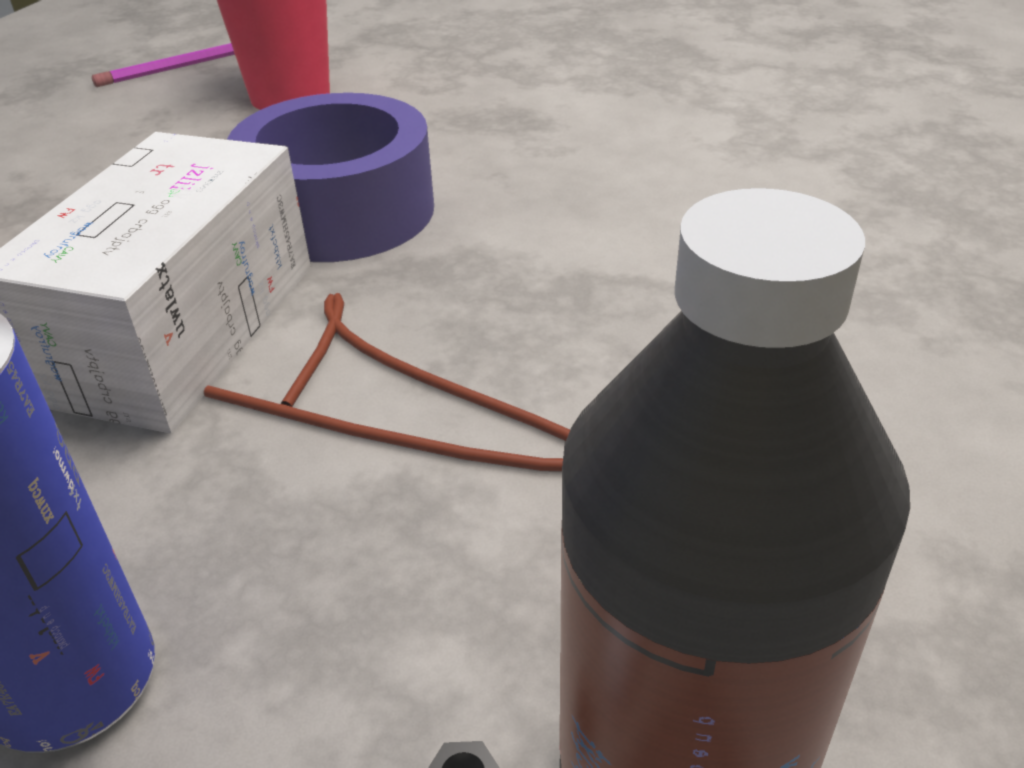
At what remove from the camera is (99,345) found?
36.9cm

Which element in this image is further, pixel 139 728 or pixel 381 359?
pixel 381 359

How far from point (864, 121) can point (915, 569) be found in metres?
0.37

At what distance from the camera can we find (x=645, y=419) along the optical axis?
6.78 inches

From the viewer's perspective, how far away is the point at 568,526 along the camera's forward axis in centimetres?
19.3

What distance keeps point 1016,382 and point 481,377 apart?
0.23 meters

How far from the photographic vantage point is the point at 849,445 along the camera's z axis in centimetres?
16.7

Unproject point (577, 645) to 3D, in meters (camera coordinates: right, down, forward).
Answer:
(0.014, 0.058, 0.208)

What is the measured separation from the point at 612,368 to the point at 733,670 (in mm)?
247

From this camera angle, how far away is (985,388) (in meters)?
0.40

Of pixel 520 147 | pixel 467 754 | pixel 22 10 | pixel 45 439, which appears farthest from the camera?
pixel 22 10

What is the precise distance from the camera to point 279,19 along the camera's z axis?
595mm

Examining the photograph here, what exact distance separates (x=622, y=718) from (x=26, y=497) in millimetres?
153

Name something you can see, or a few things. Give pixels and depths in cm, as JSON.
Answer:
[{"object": "box", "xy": [154, 277], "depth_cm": 36.3}]

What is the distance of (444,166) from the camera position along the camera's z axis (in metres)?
0.57

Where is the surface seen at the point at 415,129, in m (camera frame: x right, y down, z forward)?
(-0.052, -0.136, 0.502)

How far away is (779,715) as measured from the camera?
191mm

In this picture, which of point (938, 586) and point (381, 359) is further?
point (381, 359)
